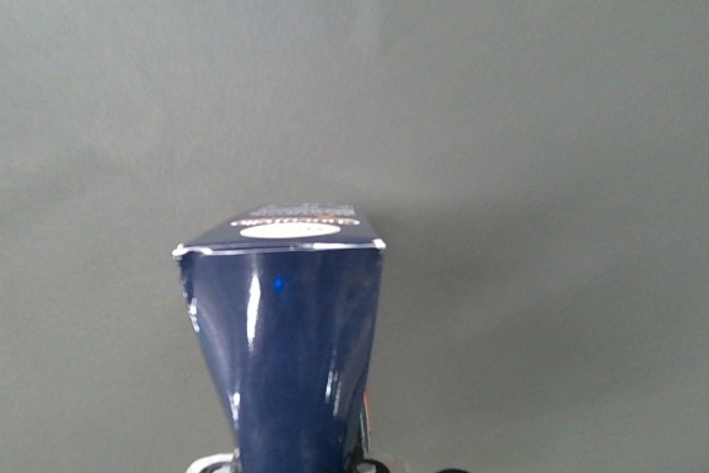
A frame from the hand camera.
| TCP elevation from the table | 123 millimetres |
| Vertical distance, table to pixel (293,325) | 174 millimetres |
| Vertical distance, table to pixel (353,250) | 169 millimetres |
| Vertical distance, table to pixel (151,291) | 0 millimetres |
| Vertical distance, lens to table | 271 millimetres |
